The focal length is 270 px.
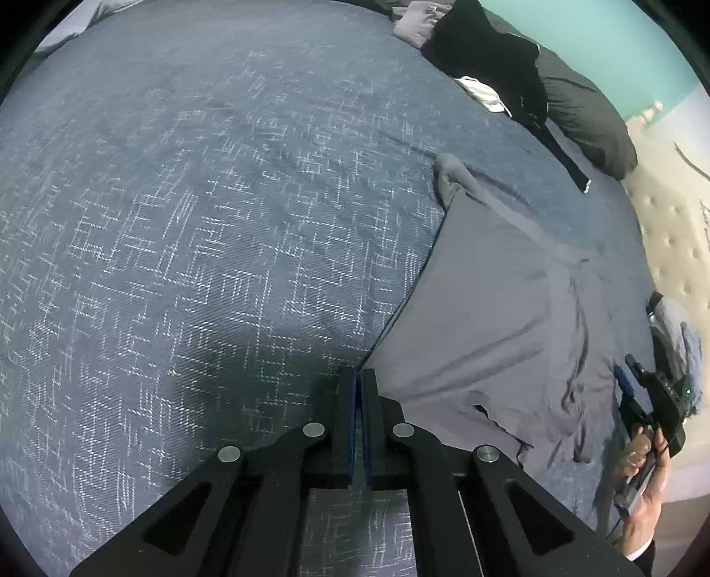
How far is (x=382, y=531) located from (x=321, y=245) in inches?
6.68

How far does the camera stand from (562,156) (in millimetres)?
434

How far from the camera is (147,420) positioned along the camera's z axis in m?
0.091

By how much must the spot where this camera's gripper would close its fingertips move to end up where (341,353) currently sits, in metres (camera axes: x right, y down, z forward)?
(-0.007, -0.010, 0.006)

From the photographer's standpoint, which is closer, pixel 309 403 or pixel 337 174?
pixel 309 403

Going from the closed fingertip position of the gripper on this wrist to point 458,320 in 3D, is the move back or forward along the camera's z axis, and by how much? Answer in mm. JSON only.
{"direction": "forward", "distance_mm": 37}

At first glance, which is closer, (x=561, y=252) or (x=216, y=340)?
(x=216, y=340)

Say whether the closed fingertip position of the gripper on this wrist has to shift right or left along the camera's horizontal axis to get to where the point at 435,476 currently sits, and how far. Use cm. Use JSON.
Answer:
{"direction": "right", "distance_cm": 2.0}

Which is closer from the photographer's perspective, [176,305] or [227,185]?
[176,305]

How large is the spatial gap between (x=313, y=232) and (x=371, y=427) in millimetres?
106

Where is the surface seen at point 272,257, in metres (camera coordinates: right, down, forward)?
(-0.043, -0.023, 0.134)

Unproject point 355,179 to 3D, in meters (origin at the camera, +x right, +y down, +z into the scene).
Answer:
(0.000, -0.082, 0.170)

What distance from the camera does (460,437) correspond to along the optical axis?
15.4 cm

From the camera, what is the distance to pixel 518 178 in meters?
0.282

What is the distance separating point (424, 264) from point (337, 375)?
0.295ft

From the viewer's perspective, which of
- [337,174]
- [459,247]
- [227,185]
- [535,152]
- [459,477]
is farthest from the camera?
[535,152]

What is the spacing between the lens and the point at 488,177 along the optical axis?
0.784 feet

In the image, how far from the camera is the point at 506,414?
0.551 ft

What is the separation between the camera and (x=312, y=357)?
130 millimetres

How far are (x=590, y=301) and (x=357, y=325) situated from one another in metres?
0.334

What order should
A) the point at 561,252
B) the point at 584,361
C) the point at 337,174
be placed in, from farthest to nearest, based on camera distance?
the point at 561,252
the point at 584,361
the point at 337,174

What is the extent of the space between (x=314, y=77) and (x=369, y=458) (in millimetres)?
302

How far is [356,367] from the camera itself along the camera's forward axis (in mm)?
138

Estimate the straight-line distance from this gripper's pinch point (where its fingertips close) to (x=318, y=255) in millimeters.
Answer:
65

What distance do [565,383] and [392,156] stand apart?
25.8cm

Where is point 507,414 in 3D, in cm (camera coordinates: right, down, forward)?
(11.1, 8.2, 16.8)

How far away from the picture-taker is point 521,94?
399 millimetres
